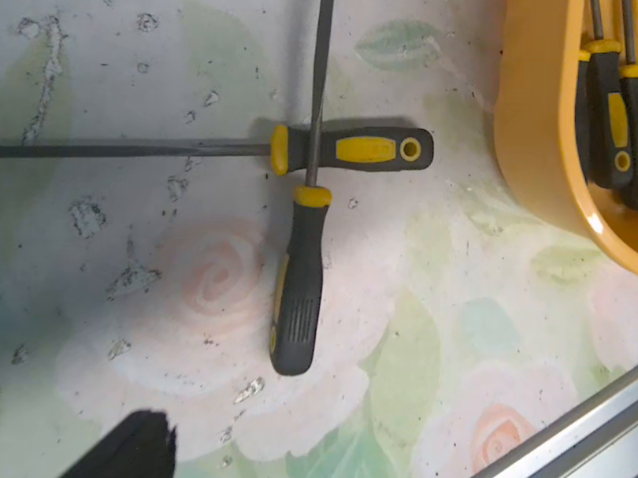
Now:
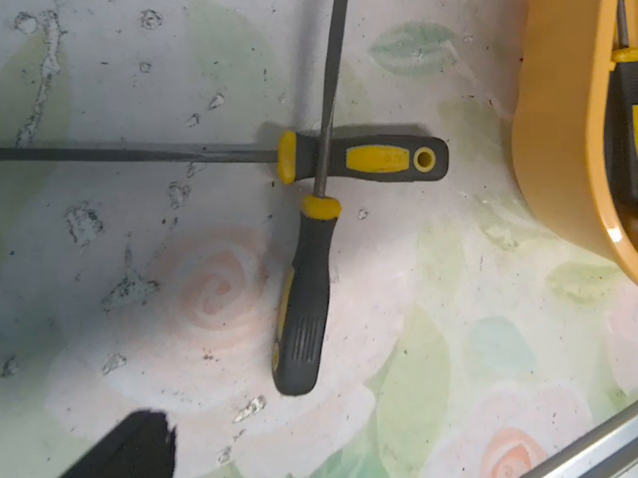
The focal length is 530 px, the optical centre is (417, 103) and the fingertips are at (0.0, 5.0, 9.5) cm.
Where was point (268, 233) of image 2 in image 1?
[263, 223]
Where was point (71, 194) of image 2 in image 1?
[74, 189]
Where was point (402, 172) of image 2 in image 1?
[389, 161]
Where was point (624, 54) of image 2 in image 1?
[598, 45]
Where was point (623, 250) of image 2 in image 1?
[601, 231]
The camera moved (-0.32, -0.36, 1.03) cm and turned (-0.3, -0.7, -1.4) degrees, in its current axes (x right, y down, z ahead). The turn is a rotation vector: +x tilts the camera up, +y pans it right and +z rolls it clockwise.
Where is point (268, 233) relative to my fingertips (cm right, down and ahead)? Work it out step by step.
Same point in image 1: (263, 223)
Lens distortion: small
With the camera's turn undone = (263, 223) rotated by (0.3, 0.7, 1.4) degrees = (267, 216)
Parallax in y = 216 - 233 = -17 px
Pixels from centre = 216 - 103 = 113 px
Depth = (focal length * move down - pixels from centre * move ahead) / parallax = (530 * (-0.36) - 113 * 1.03) / (-17) = (-190.8 - 116.39) / (-17) = -307.19 / (-17) = 18.1 cm
Right of the camera: about -5.1 cm
Down from the camera: about 4.1 cm
From the fingertips = (right, down, depth) - fingertips = (-5.1, 4.1, 18.1) - (0.0, 5.0, 9.5) = (-5.1, -0.9, 8.6) cm
If I closed now, would that point be between the fingertips? no
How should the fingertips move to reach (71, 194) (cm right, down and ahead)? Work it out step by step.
Same point in image 1: (74, 189)
Lens distortion: small
With the camera's turn undone = (74, 189) rotated by (0.3, 0.7, 1.4) degrees = (81, 177)
Parallax in y = 177 - 194 = -17 px
Pixels from centre = 177 - 103 = 74 px
Depth = (focal length * move down - pixels from centre * move ahead) / parallax = (530 * (-0.36) - 74 * 1.03) / (-17) = (-190.8 - 76.22) / (-17) = -267.02 / (-17) = 15.7 cm
Right of the camera: about -10.2 cm
Down from the camera: about 2.5 cm
From the fingertips = (right, down, depth) - fingertips = (-10.2, 2.5, 15.7) - (0.0, 5.0, 9.5) = (-10.2, -2.5, 6.2) cm
If I closed now, would that point be between the fingertips? no
